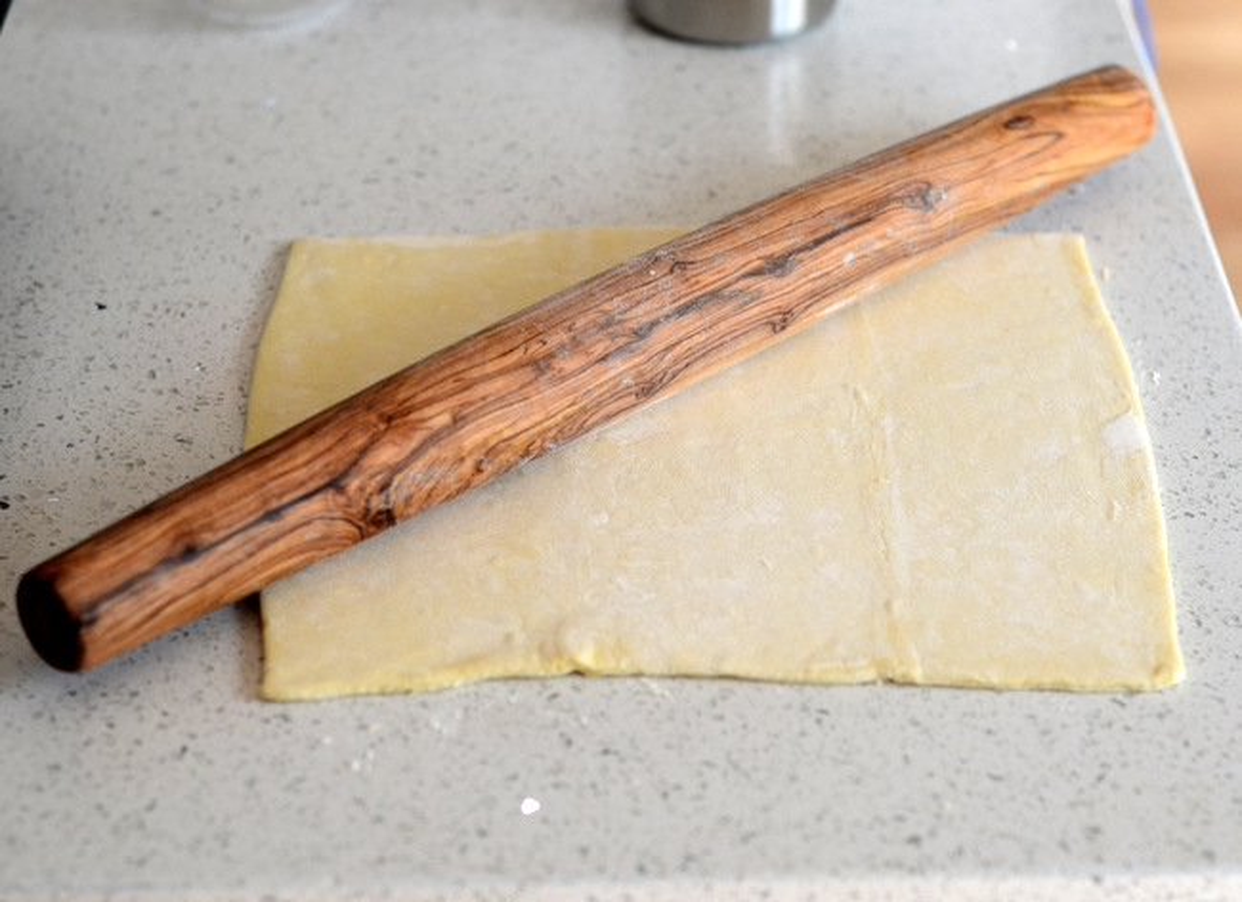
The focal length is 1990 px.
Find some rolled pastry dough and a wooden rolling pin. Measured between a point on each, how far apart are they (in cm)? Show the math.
Rolled pastry dough: at (751, 490), depth ≈ 71.8 cm
Wooden rolling pin: at (568, 365), depth ≈ 70.9 cm
Difference in the image plane ≈ 8.0 cm
Depth difference = 71.8 − 70.9 = 0.9 cm
Distance = √(difference in the image plane² + depth difference²) = √(8.0² + 0.9²) = 8.1 cm
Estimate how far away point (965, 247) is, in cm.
82.5
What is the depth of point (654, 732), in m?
0.65
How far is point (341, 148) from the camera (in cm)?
90.6
